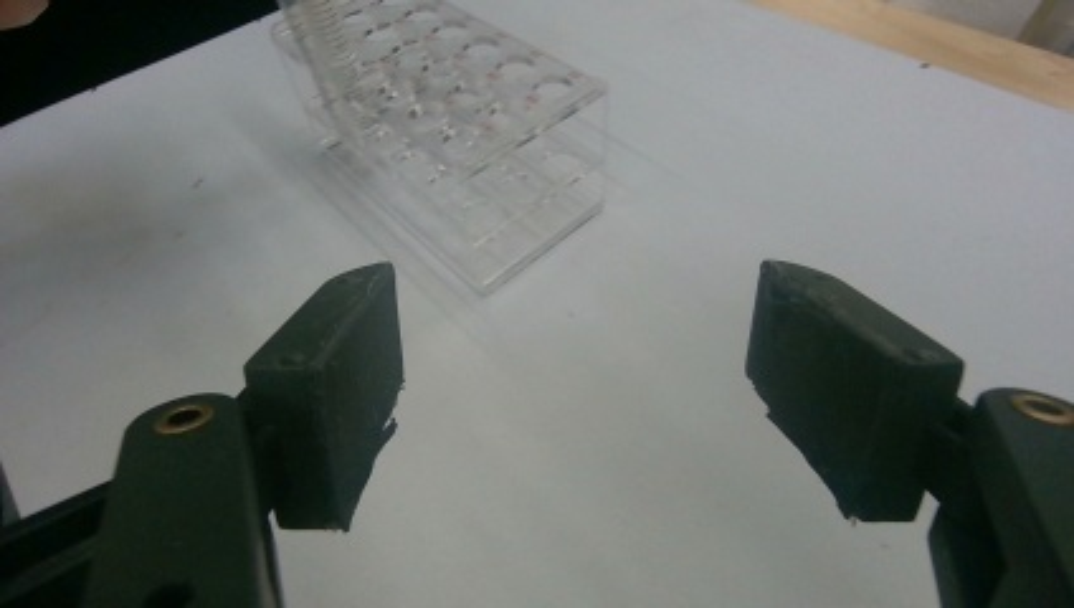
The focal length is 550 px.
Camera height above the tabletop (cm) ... 20.3
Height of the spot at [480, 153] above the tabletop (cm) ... 7.1
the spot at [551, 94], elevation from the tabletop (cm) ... 7.0
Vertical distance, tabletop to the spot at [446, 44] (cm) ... 6.9
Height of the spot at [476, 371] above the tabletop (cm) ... 0.0
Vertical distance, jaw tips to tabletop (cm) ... 10.8
